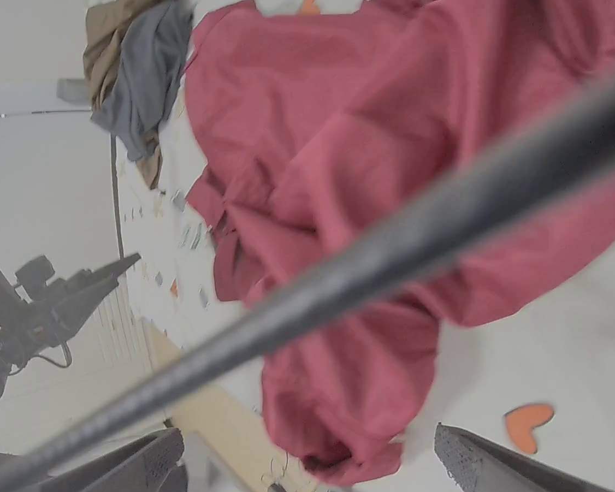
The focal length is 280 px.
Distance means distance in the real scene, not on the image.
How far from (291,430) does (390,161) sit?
21.7 centimetres

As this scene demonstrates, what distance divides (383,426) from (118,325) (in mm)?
2885

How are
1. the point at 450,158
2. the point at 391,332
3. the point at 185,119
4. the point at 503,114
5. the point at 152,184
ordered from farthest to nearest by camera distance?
the point at 152,184, the point at 185,119, the point at 391,332, the point at 450,158, the point at 503,114

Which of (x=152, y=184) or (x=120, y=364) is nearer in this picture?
(x=152, y=184)

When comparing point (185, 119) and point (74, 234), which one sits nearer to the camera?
point (185, 119)

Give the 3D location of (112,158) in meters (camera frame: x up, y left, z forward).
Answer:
(0.983, 2.021, 2.624)

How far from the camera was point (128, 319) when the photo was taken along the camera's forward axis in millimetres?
2367

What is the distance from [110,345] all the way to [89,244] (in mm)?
1044

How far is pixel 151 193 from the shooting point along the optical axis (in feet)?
2.14

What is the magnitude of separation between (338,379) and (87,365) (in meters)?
2.96

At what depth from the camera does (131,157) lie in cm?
66.8

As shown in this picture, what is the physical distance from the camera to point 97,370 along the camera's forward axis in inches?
83.23

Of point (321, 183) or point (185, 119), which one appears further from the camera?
point (185, 119)

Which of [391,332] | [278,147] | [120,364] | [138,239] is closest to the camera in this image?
[391,332]

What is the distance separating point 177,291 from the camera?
22.91 inches

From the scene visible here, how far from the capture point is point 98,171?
2.58 m

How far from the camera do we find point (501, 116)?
0.12m

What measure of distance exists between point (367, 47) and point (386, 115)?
0.229 feet

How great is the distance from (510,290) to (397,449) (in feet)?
0.50

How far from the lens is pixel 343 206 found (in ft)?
0.47

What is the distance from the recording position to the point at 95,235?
99.33 inches

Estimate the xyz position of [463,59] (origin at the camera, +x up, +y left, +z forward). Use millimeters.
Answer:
(96, -76, 121)

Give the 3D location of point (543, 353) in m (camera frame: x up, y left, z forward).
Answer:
(-0.060, -0.147, 0.134)
